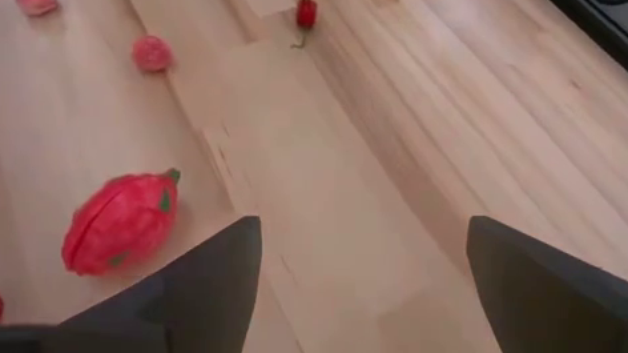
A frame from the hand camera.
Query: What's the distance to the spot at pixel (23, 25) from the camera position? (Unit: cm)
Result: 35.9 cm
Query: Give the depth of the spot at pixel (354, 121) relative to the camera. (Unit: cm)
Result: 34.1 cm
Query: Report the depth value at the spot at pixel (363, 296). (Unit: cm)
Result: 27.8 cm
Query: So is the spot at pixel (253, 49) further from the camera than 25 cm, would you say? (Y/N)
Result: Y
